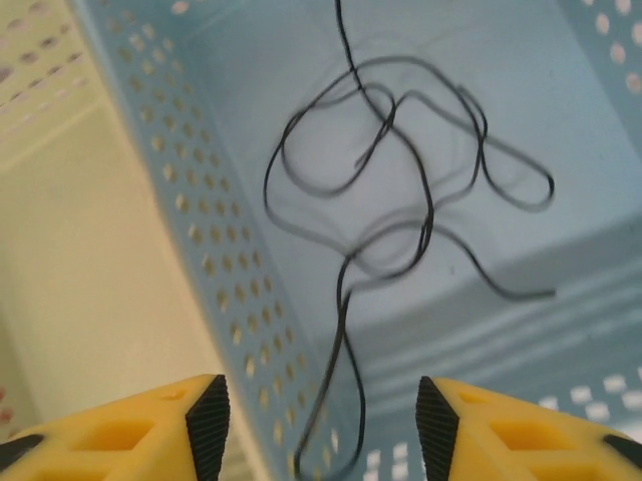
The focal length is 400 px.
The blue basket at (201,200) has a depth from the camera of 0.186 metres.
Pixel (85,308) has a depth from the camera of 0.265 metres.
Pixel (609,140) has a depth from the camera of 0.190 metres.
